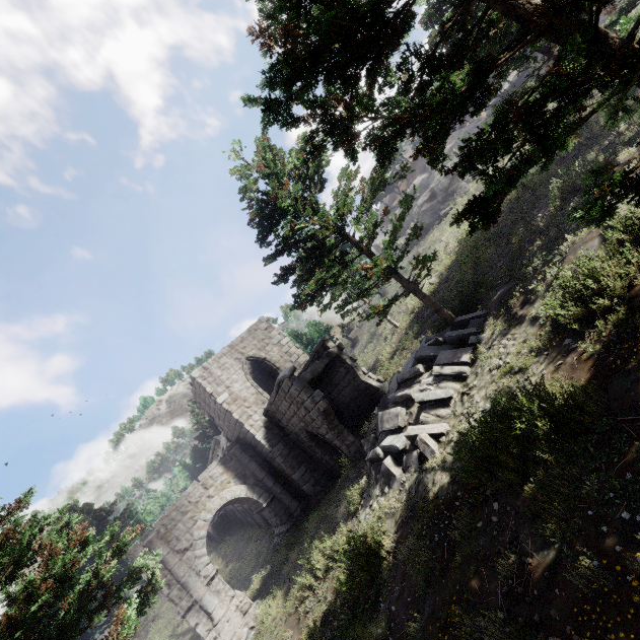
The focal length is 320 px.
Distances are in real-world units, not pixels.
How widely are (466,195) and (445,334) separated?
29651 mm

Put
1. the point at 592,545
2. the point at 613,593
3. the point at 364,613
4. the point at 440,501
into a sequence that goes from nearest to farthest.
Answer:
the point at 613,593, the point at 592,545, the point at 440,501, the point at 364,613

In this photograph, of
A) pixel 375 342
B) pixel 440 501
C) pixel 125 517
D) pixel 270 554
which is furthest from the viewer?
pixel 125 517

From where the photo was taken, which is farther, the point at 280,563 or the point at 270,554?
the point at 270,554

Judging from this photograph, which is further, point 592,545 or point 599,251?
point 599,251

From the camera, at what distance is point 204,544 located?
16.2 metres

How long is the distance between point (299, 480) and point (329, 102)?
17426 millimetres

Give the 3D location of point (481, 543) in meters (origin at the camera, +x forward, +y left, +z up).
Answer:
(5.13, -2.54, -3.53)

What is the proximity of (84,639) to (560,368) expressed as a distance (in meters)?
67.8

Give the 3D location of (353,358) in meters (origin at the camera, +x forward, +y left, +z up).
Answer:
(16.02, -1.63, -1.92)

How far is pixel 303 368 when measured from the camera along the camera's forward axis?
1897cm

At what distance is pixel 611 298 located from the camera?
218 inches

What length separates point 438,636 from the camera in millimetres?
4736

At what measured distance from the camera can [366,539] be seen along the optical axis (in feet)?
27.4

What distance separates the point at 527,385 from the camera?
21.3 ft

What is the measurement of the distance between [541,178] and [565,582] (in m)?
16.6

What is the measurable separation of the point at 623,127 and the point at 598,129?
255cm

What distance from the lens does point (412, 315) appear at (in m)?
20.7

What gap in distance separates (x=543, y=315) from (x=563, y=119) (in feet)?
17.5

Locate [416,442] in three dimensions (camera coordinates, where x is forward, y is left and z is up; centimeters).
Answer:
(839, -248, -318)

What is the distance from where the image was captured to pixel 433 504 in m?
6.83

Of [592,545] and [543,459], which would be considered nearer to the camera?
[592,545]

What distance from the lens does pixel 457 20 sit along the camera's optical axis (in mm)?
4849
